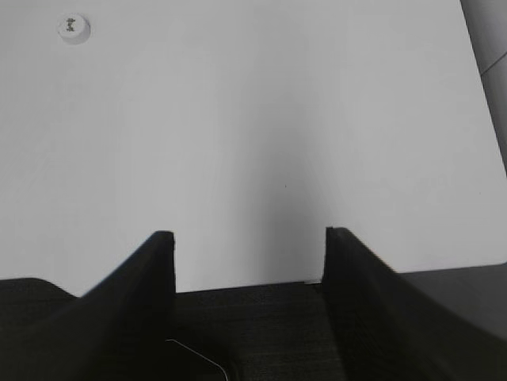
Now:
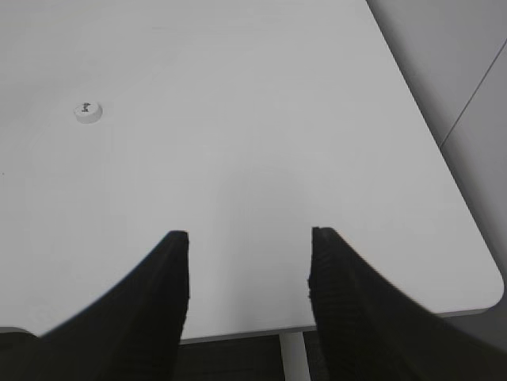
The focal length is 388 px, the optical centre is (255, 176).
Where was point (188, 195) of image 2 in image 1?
[198, 139]
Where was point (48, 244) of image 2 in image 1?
[57, 193]
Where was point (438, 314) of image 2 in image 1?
[450, 272]
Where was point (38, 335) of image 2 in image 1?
[60, 286]
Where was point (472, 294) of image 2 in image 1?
[489, 254]
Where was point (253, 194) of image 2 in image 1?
[268, 139]
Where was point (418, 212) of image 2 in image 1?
[449, 162]
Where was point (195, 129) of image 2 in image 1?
[203, 54]
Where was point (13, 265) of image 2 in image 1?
[26, 216]
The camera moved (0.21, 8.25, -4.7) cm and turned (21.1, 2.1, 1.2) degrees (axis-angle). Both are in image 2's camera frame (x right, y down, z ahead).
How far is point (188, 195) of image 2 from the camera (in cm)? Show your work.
In image 1: (198, 139)
Lens distortion: small
Corrected for the turn = (198, 139) rotated by (-21.1, -2.1, -1.2) degrees = (182, 286)
Shift in y = 286 − 195 = 91 px
Pixels from centre = 286 − 176 = 110 px
Depth = (focal length × move down − pixels from centre × move ahead) / shift = (388 × 8.25 − 110 × (-4.7)) / 91 = (3201 − (-517)) / 91 = 3718 / 91 = 40.9 cm
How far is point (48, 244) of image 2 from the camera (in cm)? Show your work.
In image 1: (57, 193)
Lens distortion: small
Corrected for the turn = (57, 193) rotated by (-21.1, -2.1, -1.2) degrees = (21, 353)
Shift in y = 353 − 244 = 109 px
Pixels from centre = 353 − 176 = 177 px
Depth = (focal length × move down − pixels from centre × move ahead) / shift = (388 × 8.25 − 177 × (-4.7)) / 109 = (3201 − (-831.9)) / 109 = 4032.9 / 109 = 37.0 cm
